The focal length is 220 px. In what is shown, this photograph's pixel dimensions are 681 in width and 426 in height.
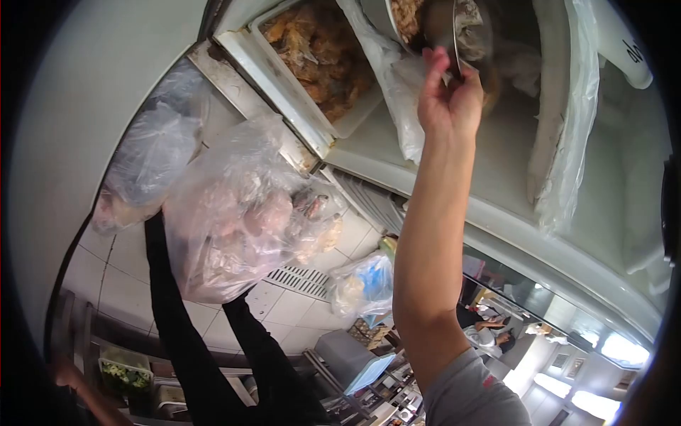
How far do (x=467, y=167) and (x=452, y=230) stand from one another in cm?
7.1

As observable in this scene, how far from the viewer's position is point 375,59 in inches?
10.17

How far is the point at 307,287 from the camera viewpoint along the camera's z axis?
1288 mm

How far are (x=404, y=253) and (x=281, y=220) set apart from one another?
62.7cm

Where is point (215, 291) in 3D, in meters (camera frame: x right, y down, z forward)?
(-0.442, 0.275, 0.616)

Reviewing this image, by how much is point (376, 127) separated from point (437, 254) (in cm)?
42.5

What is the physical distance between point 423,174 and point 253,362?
741 mm

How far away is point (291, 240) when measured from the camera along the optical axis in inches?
34.54

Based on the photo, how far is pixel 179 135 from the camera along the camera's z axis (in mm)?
421

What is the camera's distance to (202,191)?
1.496 feet

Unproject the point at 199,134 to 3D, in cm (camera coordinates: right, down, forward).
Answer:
(-43.0, -22.3, 51.2)

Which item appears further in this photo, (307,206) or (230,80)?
(307,206)

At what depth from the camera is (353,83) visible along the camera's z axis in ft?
1.645

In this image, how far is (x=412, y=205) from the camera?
243 millimetres

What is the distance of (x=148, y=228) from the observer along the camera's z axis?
50.5 cm

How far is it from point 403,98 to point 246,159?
0.385 metres

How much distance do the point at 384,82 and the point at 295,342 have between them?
5.657 ft

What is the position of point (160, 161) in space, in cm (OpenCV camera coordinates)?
(-47.9, -12.8, 40.7)

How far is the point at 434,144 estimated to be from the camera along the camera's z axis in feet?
0.693
